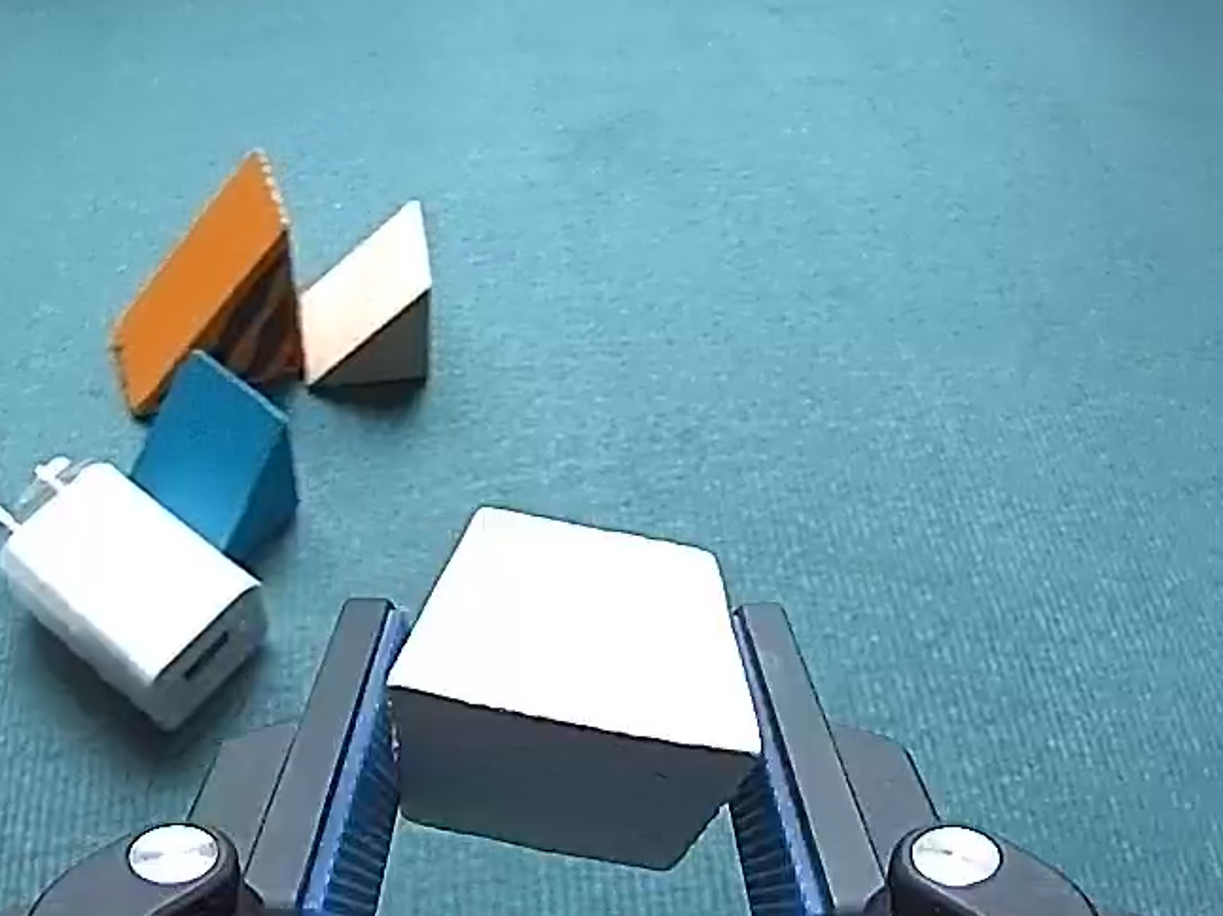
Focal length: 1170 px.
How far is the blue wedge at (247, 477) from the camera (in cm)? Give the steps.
Actual span ≈ 3.4 cm
Edge pixels: (161, 409), (295, 514)
Apparent span = √((295 − 161)² + (514 − 409)²) = 170 px
Distance from the camera = focal length × actual span ÷ apparent span = 1170 × 3.4 ÷ 170 = 23.4 cm
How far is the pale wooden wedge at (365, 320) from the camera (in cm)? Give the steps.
Actual span ≈ 3.6 cm
Edge pixels: (365, 239), (365, 394)
Apparent span = 394 − 239 = 155 px
Distance from the camera = focal length × actual span ÷ apparent span = 1170 × 3.6 ÷ 155 = 27.2 cm
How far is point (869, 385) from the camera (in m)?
0.26
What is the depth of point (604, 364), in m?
0.27
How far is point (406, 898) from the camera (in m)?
0.17
